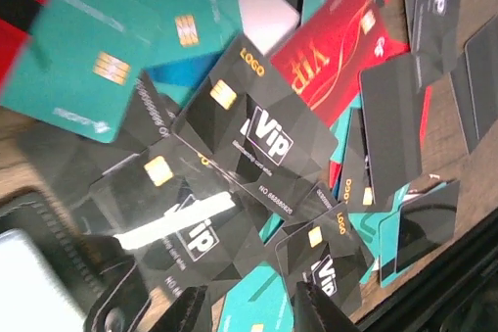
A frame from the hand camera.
Would the claim 'the red card at pixel (327, 52) sits to the left of the black VIP credit card at pixel (246, 120) from the camera's view' be accurate?
Options: no | yes
no
If you subtract the horizontal image position of the red card at pixel (327, 52) from that of the black VIP credit card at pixel (246, 120), measured from the left edge, is the result positive?
Options: yes | no
no
In top-left-origin pixel coordinates, would checking whether the y of the red card at pixel (327, 52) exceeds the y of the black VIP credit card at pixel (246, 120) return true?
Options: yes | no
no
